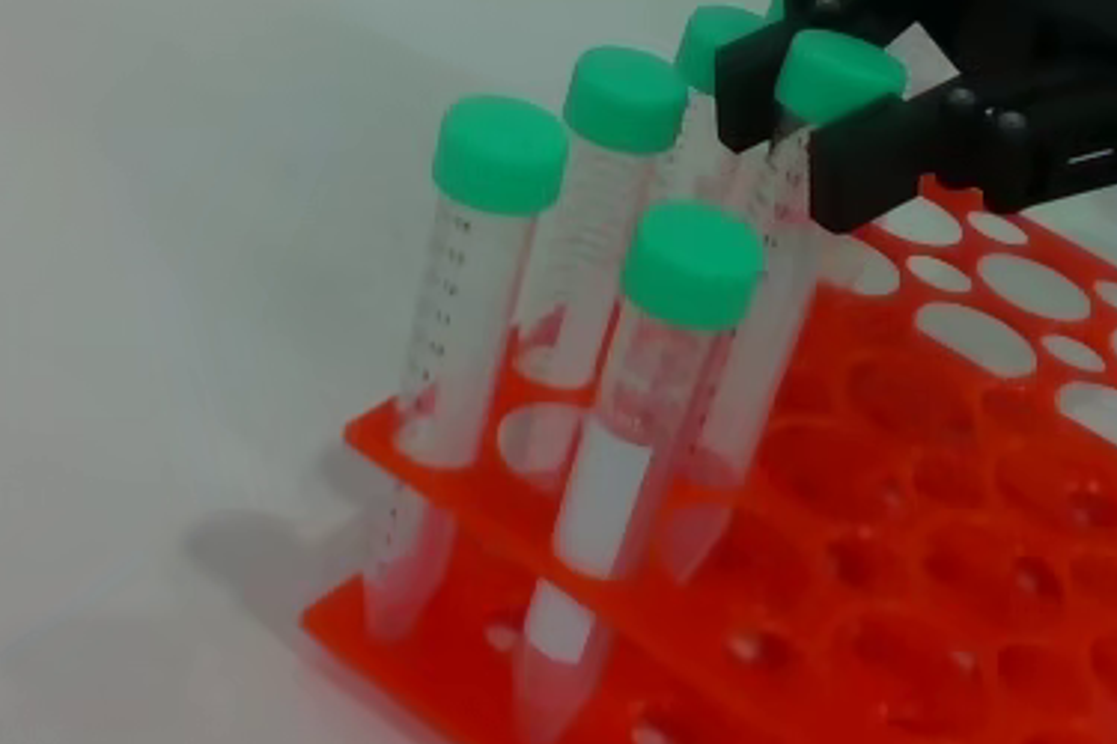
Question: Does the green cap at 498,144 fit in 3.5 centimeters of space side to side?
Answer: yes

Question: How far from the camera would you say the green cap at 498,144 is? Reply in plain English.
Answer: The green cap at 498,144 is at a depth of 28.0 centimeters.

